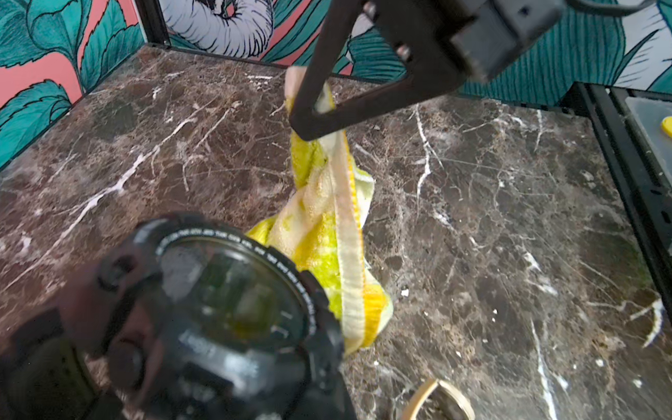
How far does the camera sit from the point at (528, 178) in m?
Roughly 0.428 metres.
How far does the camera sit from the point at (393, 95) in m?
Roughly 0.140 metres.
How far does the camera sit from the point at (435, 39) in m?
Roughly 0.121 metres.
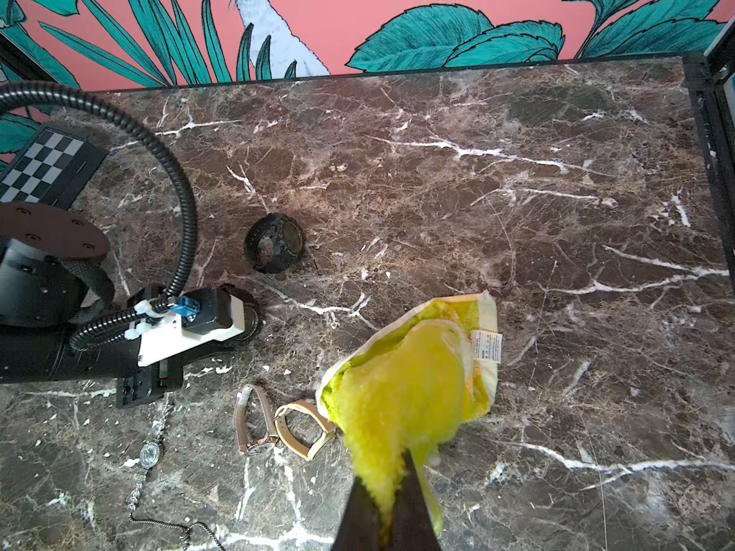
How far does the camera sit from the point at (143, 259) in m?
Roughly 0.478 metres.
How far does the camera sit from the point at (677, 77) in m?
Roughly 0.395 metres.
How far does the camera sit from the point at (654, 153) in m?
Roughly 0.366 metres.
